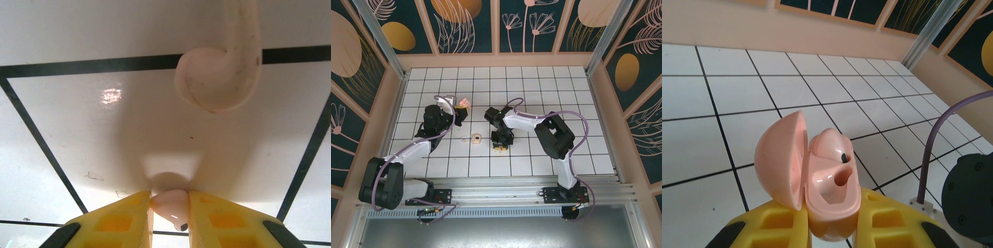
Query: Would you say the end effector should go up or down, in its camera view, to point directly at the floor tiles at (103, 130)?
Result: Up
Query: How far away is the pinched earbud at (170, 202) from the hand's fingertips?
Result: Approximately 12 millimeters
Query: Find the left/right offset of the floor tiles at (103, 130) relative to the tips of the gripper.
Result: Left by 24 millimeters
